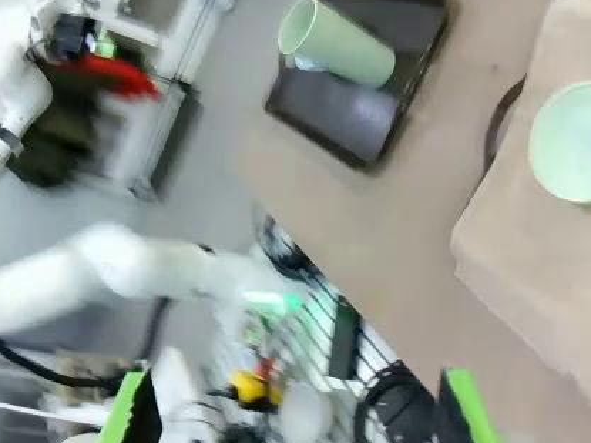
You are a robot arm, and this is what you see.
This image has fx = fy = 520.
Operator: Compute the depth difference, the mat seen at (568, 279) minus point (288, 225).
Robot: Approximately -0.431 m
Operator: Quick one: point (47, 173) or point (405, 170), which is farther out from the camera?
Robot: Point (47, 173)
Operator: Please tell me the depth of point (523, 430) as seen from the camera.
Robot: Approximately 0.436 m
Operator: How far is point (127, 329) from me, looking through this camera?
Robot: Approximately 4.034 m
